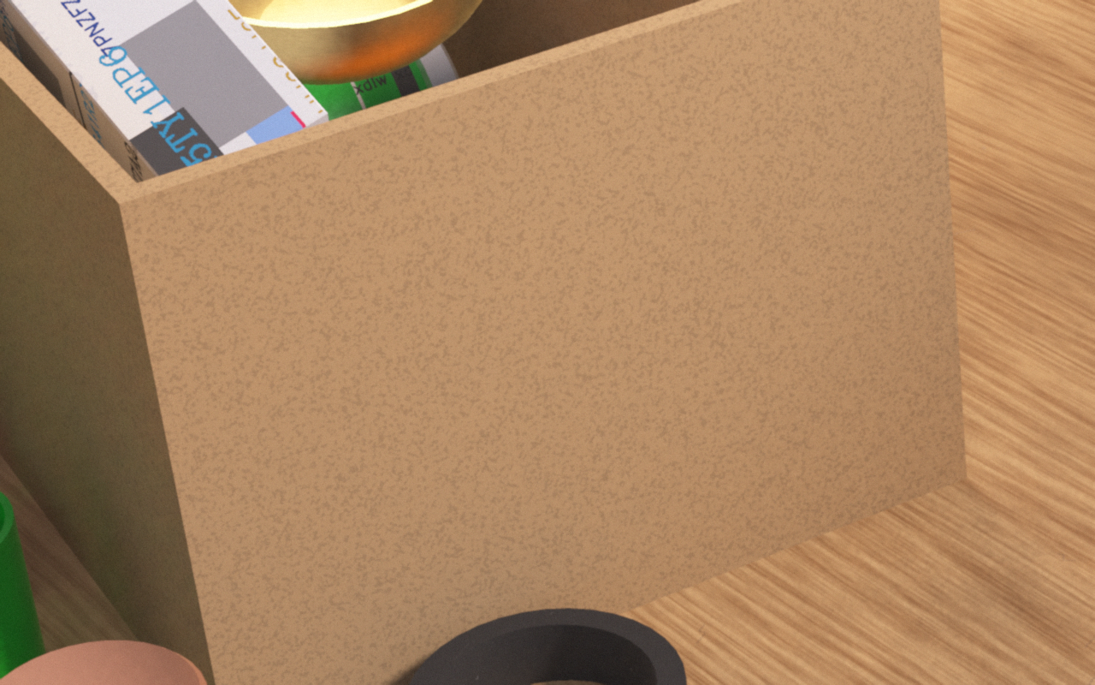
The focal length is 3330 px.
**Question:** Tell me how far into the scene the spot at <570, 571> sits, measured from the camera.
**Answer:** 1176 mm

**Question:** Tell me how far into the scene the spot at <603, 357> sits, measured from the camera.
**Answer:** 1143 mm

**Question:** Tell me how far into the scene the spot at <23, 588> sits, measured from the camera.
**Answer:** 1150 mm

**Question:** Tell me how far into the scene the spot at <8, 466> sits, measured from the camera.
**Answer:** 1330 mm

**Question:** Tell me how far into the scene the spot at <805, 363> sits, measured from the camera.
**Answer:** 1186 mm

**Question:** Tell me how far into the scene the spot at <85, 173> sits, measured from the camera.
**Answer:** 1059 mm

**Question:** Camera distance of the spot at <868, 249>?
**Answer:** 1178 mm

